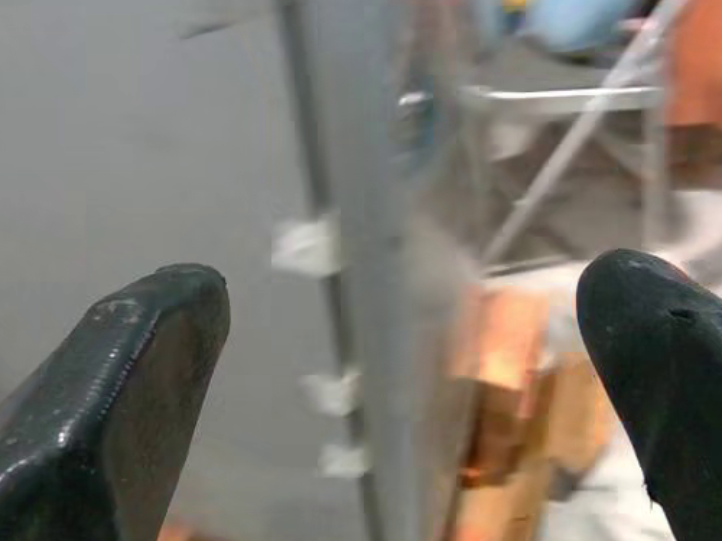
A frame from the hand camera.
**In this image, is the spot at pixel x=332, y=41 over 0.1 m away from the camera?**
yes

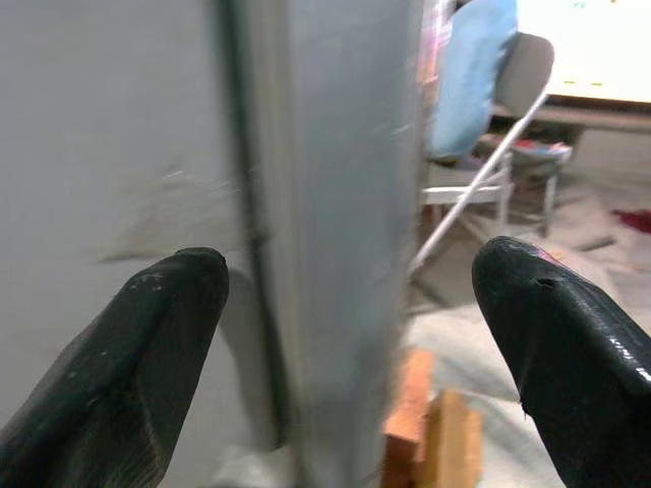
**In this image, is the spot at pixel x=198, y=292 over 0.03 m away from the camera?**
yes

